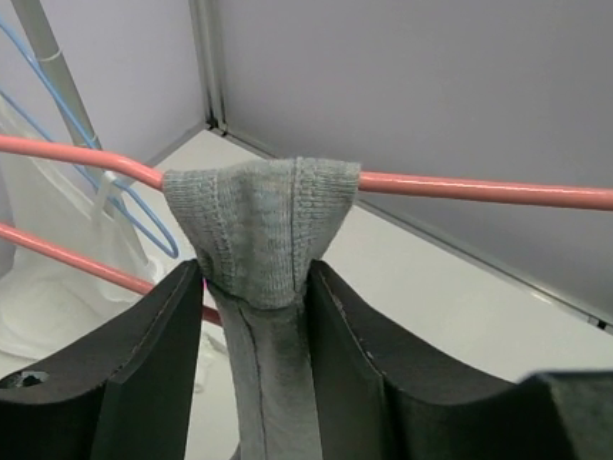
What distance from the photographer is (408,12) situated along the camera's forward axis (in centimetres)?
63.2

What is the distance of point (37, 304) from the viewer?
2.230ft

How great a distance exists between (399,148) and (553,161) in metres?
0.20

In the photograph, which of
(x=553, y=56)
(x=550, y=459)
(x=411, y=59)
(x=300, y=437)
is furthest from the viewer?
(x=411, y=59)

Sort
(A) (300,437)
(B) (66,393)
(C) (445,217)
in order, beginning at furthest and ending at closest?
1. (C) (445,217)
2. (A) (300,437)
3. (B) (66,393)

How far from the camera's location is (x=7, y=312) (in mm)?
667

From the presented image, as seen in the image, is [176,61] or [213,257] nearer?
[213,257]

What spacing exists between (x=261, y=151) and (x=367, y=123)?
20.7cm

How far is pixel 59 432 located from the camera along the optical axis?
0.05m

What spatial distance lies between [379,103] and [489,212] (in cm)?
20.2

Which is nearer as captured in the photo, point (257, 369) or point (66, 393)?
point (66, 393)

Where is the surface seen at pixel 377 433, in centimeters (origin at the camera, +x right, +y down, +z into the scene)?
(0.8, 2.4, 6.6)

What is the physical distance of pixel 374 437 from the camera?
0.07 m

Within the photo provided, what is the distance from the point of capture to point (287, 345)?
0.15 m

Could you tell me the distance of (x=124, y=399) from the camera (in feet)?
0.23

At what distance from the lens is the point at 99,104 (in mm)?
742

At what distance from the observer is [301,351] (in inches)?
5.87

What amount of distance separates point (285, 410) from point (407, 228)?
0.66 meters

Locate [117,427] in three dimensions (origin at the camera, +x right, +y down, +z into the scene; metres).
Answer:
(-0.023, 0.024, 0.066)

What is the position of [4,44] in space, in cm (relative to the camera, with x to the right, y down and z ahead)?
(-33.8, -20.8, 59.0)

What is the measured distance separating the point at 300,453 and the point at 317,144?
72.5 centimetres

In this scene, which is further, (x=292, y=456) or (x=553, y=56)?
(x=553, y=56)

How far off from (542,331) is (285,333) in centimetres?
61.3
